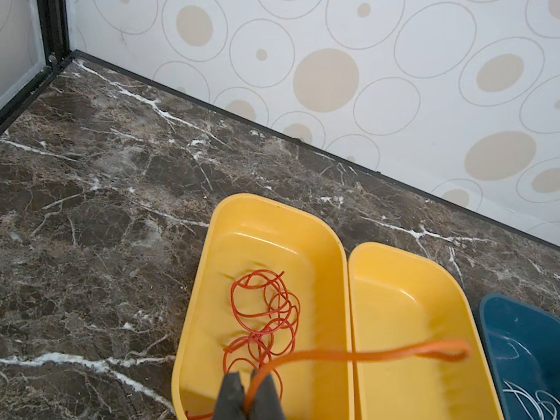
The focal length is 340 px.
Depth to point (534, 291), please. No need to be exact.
About 0.62 m from the camera.
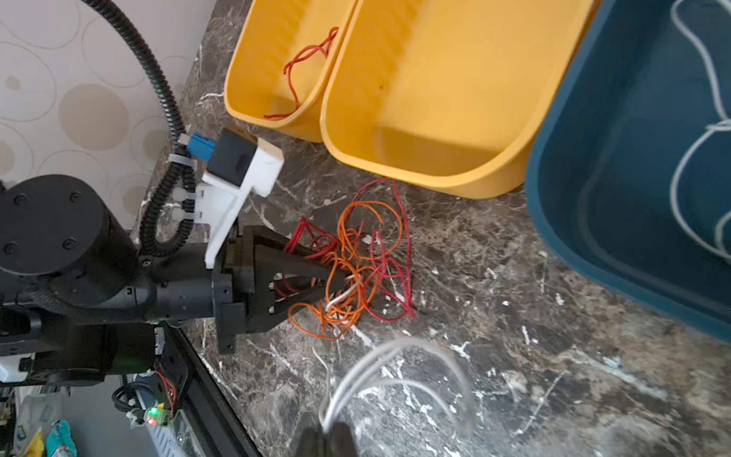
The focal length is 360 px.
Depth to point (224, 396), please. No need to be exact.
About 0.38 m from the camera.
